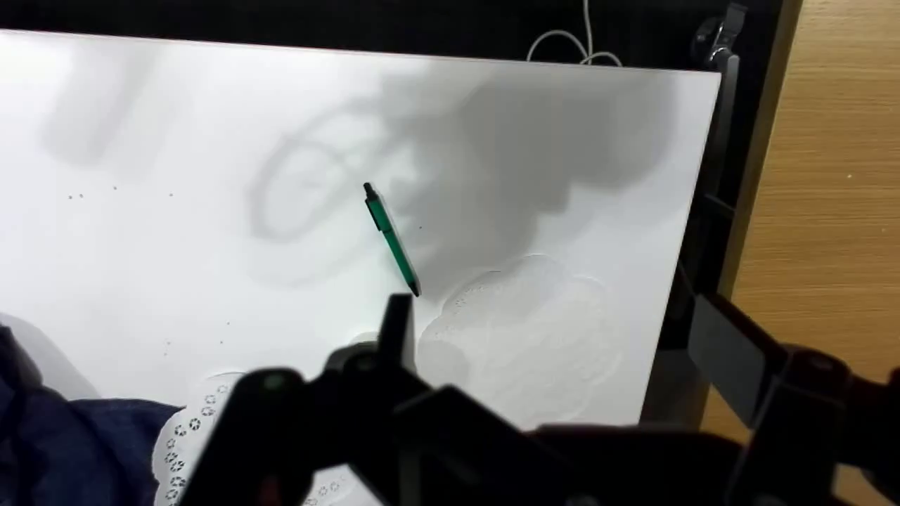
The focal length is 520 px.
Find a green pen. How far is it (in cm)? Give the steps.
Location: (391, 239)
Endpoints: (365, 182), (417, 296)
Apparent span = sqrt((417 - 365)^2 + (296 - 182)^2) = 125 px
Actual span: about 14.2 cm
Depth = focal length * actual span / apparent span = 520 * 14.2 / 125 = 59.1 cm
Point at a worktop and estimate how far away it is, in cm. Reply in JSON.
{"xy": [210, 280], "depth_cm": 55.0}
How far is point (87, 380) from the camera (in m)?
0.587
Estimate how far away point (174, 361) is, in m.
0.586
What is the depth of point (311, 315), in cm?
58.1
